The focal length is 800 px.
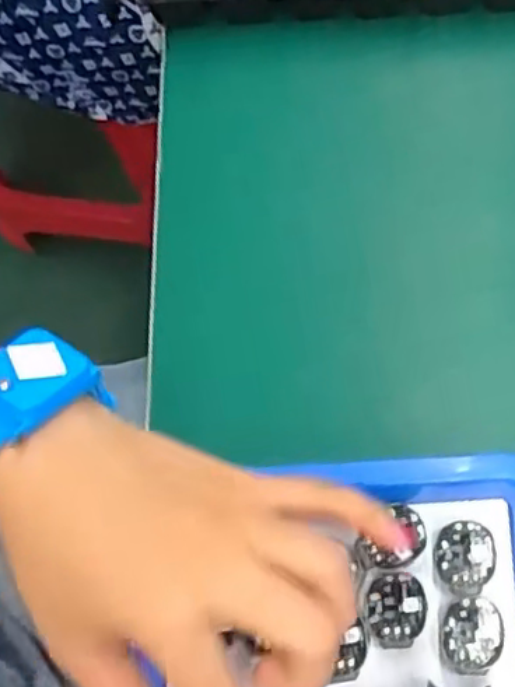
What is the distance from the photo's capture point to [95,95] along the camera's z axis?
71.2cm

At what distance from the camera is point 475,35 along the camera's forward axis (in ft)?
1.277

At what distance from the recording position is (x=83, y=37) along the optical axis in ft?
2.162

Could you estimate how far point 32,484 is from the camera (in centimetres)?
27.1

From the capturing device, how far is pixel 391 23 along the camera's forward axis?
1.303 ft

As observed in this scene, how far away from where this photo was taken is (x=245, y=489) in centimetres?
28.5

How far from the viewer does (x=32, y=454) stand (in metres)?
0.275

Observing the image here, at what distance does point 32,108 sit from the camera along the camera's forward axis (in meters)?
1.130

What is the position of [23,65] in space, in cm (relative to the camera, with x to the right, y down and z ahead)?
(-17.8, -22.1, 68.4)

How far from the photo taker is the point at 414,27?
0.396 m

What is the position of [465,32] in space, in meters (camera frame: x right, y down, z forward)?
(0.105, -0.156, 0.390)

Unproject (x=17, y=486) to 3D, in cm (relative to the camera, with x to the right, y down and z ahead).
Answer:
(-7.3, 4.5, 27.2)
